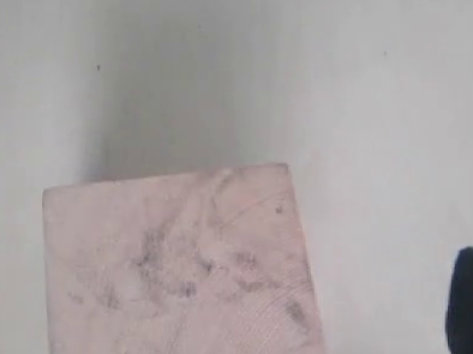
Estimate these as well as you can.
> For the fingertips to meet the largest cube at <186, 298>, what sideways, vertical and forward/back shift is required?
Left: 7 mm, down: 36 mm, forward: 43 mm
